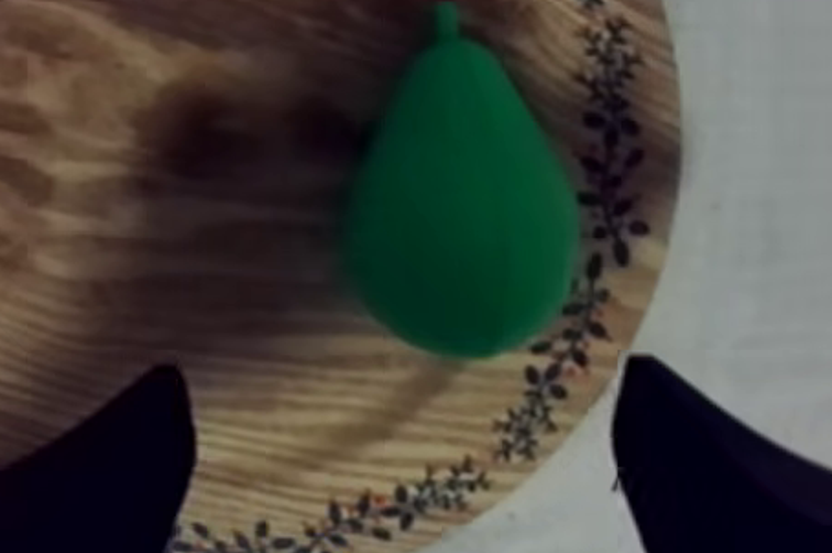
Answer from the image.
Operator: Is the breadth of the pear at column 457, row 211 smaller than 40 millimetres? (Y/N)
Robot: N.
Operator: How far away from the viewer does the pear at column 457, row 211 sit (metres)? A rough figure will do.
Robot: Looks like 0.17 metres.
